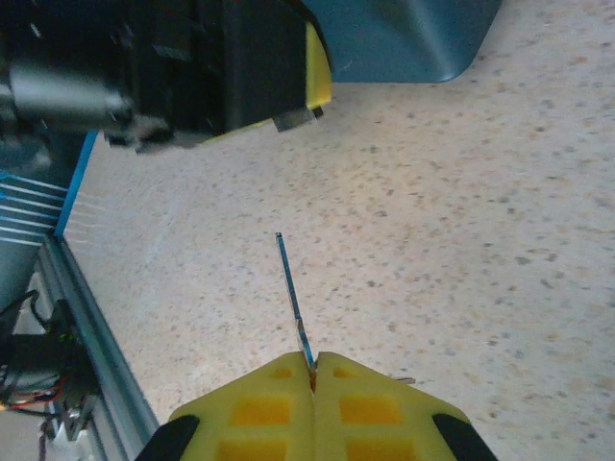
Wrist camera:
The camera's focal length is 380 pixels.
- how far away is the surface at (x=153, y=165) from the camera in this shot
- 16.2 inches
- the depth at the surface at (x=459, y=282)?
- 6.4 inches
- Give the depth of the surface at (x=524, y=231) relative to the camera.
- 5.9 inches
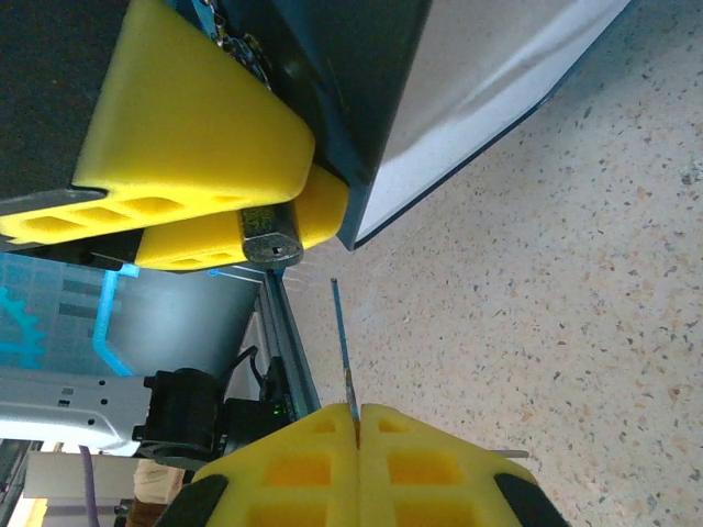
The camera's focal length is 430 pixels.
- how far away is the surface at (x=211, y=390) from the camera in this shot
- 16.9 inches
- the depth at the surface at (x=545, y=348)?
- 7.7 inches
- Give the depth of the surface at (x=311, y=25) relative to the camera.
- 3.2 inches
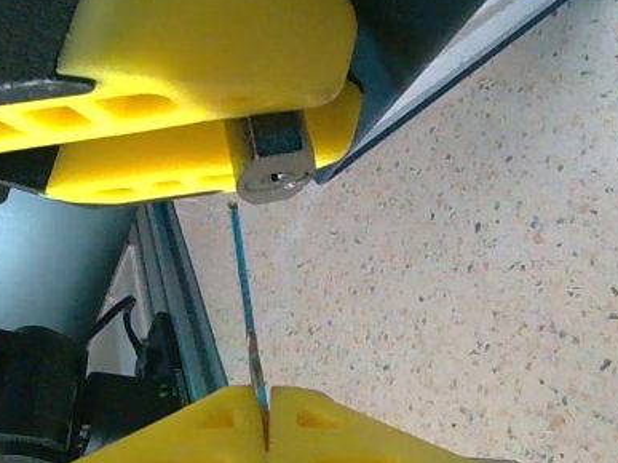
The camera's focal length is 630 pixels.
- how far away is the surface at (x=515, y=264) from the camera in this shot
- 9.1 inches
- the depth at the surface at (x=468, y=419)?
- 9.2 inches
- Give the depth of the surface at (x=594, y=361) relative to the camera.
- 7.7 inches
